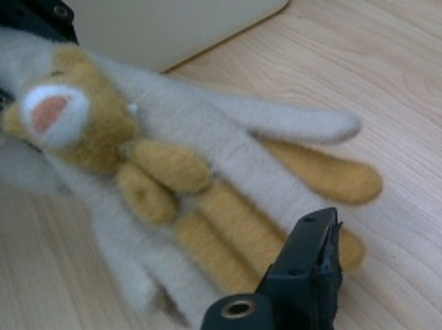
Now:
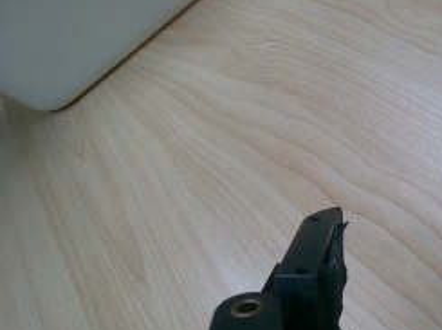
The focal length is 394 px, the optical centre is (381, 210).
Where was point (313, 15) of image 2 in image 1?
[336, 76]
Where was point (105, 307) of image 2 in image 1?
[106, 322]
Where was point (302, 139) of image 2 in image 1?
hidden
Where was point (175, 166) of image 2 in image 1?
hidden
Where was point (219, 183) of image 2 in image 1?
hidden
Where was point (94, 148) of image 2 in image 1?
hidden
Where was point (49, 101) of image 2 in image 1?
hidden
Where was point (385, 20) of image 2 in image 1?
[402, 93]
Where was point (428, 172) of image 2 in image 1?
[438, 228]
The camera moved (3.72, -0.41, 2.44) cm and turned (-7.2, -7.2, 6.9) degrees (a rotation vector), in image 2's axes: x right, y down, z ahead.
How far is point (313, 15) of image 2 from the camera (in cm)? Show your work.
Same point in image 1: (336, 76)
Lens distortion: small
Without the rotation = (336, 76) rotated by (7.2, 7.2, -6.9) degrees = (365, 23)
Shift in x = 365 - 313 = 52 px
Pixels from centre = 365 - 381 = -16 px
Depth = (focal length * move right - pixels from centre * move ahead) / shift = (394 * 3.72 - (-16) * 2.44) / 52 = (1465.68 - (-39.04)) / 52 = 1504.72 / 52 = 28.9 cm
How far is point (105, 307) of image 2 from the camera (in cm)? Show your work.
Same point in image 1: (106, 322)
Lens distortion: small
Without the rotation = (106, 322) rotated by (7.2, 7.2, -6.9) degrees = (191, 290)
Shift in x = 191 - 105 = 86 px
Pixels from centre = 191 - 381 = -190 px
Depth = (focal length * move right - pixels from centre * move ahead) / shift = (394 * 3.72 - (-190) * 2.44) / 86 = (1465.68 - (-463.6)) / 86 = 1929.28 / 86 = 22.4 cm
